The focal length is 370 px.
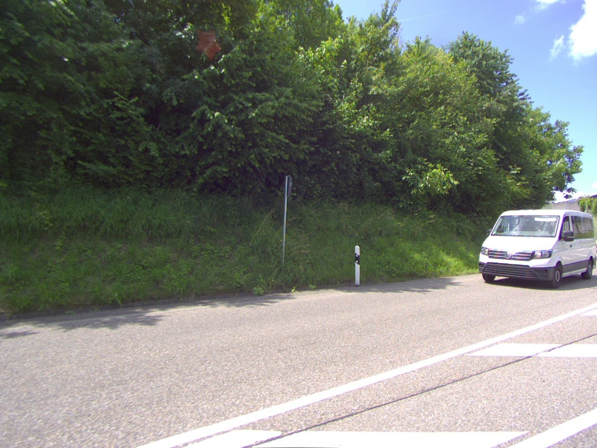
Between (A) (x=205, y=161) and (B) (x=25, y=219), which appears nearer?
(B) (x=25, y=219)

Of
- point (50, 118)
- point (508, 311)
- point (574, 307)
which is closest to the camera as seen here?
point (508, 311)

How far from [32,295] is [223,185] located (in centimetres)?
678

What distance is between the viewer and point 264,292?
29.2 feet

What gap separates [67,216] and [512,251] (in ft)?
39.5

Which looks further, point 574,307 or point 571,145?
point 571,145

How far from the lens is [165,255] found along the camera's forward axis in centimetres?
853

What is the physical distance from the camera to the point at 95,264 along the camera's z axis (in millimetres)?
7570

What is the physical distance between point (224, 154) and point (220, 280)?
148 inches

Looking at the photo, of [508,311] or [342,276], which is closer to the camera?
[508,311]

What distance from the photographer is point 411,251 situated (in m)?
14.1

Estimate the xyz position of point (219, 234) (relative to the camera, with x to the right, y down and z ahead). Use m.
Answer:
(-2.18, 0.27, 10.12)

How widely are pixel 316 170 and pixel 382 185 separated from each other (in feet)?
12.0

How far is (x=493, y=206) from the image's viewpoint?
19.8 metres

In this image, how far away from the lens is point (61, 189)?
8558mm

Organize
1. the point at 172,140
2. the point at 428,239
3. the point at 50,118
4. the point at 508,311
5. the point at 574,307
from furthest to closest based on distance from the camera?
1. the point at 428,239
2. the point at 172,140
3. the point at 50,118
4. the point at 574,307
5. the point at 508,311

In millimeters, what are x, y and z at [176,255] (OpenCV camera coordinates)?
(-2916, 732, 8743)

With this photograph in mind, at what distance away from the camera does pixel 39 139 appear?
868cm

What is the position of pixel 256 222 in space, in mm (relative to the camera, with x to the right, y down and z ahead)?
(-1215, -47, 10748)

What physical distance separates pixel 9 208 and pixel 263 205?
22.3ft

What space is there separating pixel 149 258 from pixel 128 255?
1.36 feet

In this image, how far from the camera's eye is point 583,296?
9.00 m

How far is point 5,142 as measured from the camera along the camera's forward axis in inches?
312
